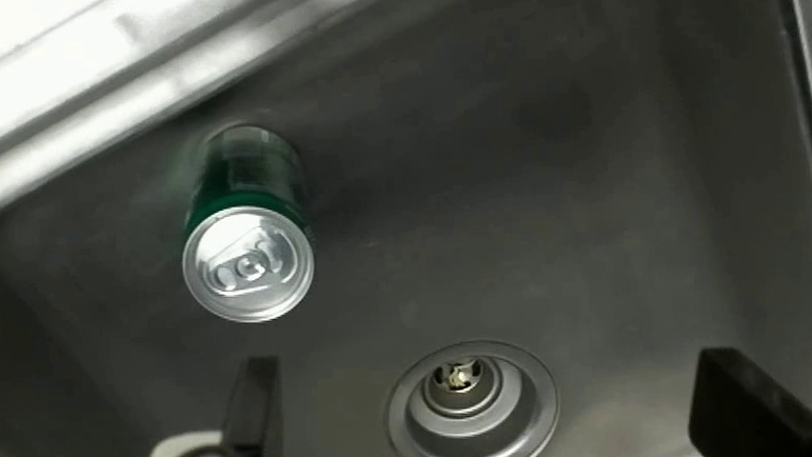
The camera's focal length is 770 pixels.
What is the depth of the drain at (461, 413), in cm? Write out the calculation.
Actual span ≈ 11.2 cm
Opposite edges: (388, 413), (557, 413)
Span in pixels = 557 - 388 = 169 px
Distance from the camera = focal length * actual span / span in pixels = 770 * 11.2 / 169 = 51.0 cm
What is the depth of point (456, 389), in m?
0.497
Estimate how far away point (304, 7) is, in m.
0.255
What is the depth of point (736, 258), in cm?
41.0
